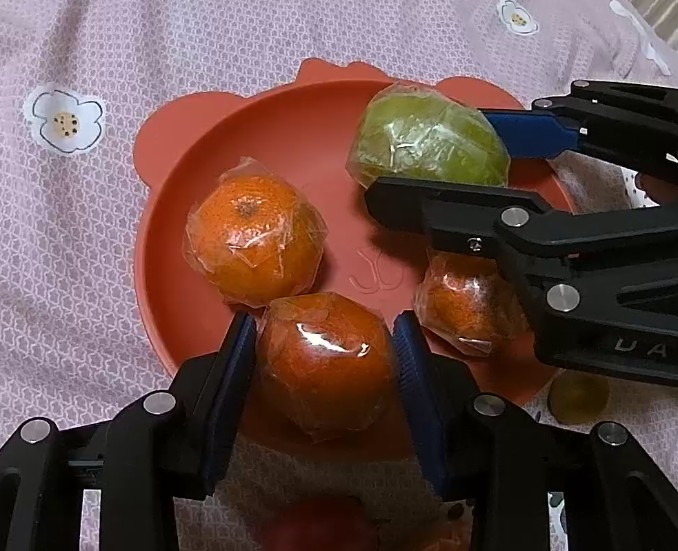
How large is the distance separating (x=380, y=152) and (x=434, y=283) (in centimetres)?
4.4

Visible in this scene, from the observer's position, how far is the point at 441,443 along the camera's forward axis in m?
0.08

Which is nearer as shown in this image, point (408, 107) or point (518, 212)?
point (518, 212)

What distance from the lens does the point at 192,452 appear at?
7.0cm

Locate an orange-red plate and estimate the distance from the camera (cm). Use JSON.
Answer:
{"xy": [296, 141], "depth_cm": 15.1}

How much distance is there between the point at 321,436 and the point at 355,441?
1.2cm

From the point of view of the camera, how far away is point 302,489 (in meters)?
0.12

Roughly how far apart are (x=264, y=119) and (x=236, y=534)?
0.14 metres

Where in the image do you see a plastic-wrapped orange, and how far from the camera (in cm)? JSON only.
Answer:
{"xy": [323, 369], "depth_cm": 10.3}

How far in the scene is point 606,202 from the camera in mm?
184

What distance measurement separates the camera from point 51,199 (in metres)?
0.12

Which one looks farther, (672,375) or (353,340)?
(353,340)

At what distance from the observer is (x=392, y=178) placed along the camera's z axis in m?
0.12

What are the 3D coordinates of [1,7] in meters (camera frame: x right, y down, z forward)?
(-0.171, -0.128, 0.130)

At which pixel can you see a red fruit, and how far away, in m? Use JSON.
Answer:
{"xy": [323, 538], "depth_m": 0.106}

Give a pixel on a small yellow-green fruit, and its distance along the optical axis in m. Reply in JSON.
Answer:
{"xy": [579, 396], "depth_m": 0.148}

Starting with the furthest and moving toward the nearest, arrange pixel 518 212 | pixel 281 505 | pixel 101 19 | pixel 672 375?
pixel 101 19
pixel 281 505
pixel 518 212
pixel 672 375

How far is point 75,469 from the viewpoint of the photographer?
2.52 inches

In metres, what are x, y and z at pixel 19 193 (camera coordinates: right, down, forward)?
(-0.113, -0.025, 0.117)

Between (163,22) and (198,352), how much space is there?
148 mm

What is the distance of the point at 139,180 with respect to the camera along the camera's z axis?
13.8cm
